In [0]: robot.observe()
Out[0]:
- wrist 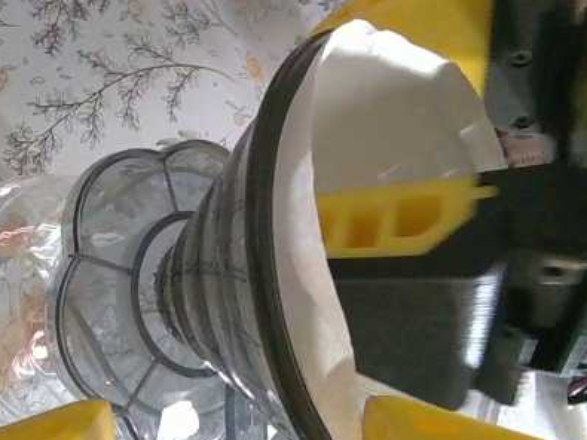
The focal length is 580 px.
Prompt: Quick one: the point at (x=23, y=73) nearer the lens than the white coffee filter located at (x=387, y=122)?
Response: No.

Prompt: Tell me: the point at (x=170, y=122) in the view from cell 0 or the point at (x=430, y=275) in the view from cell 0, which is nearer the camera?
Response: point at (x=430, y=275) in the view from cell 0

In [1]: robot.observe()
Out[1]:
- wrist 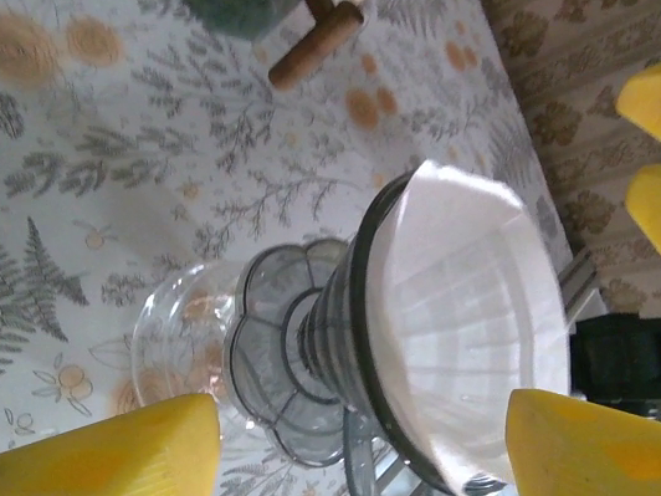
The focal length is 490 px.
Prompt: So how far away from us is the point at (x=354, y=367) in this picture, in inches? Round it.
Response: 5

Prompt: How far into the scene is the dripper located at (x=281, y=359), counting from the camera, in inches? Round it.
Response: 8

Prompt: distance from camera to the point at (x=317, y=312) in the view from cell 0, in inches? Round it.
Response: 4

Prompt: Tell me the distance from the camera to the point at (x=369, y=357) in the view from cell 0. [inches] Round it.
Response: 5

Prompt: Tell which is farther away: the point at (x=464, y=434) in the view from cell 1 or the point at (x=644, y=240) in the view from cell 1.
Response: point at (x=644, y=240) in the view from cell 1

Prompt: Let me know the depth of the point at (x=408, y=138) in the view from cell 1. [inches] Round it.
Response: 18

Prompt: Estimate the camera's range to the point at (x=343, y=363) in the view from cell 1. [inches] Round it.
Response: 6

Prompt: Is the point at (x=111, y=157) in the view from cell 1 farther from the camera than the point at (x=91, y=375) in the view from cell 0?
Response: Yes.

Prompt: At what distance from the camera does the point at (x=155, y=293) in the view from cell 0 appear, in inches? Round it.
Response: 6

